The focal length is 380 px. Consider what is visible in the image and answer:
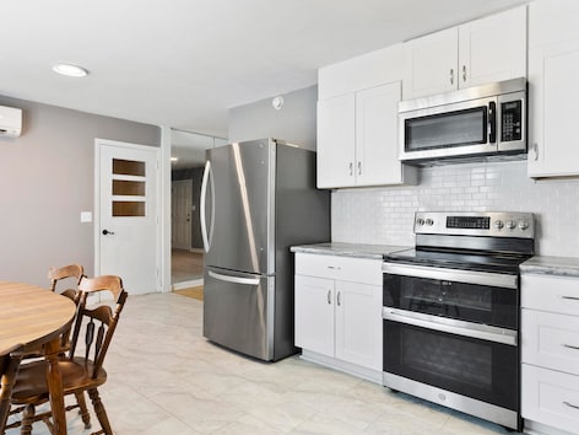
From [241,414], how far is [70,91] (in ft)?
11.6

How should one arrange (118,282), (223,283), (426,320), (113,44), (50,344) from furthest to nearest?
(223,283) → (113,44) → (426,320) → (118,282) → (50,344)

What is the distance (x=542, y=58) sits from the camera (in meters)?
2.23

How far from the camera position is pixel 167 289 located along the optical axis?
5.55 m

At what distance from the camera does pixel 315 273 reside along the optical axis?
2959mm

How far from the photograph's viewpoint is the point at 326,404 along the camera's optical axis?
92.9 inches

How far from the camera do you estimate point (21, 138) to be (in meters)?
4.08

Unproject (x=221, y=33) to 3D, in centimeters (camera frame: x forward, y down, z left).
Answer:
(264, -130, 48)

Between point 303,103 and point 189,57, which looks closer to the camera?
point 189,57

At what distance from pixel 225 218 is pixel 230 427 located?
1.67 m

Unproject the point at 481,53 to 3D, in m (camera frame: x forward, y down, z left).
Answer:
(2.43, -1.04, -1.21)

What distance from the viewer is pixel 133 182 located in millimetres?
5173

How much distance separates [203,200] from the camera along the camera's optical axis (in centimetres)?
345

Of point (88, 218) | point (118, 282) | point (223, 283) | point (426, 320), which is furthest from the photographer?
point (88, 218)

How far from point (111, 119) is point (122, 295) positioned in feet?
12.8

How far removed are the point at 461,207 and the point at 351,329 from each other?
1185 mm

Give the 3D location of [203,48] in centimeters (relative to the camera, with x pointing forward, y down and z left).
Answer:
(287, -130, 67)

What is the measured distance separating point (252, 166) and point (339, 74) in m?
1.05

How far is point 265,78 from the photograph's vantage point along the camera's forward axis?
3512 mm

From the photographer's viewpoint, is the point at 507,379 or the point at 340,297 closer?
the point at 507,379

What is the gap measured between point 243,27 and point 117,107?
2582mm

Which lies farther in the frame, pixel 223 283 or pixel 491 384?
pixel 223 283

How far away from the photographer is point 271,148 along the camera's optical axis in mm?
2983
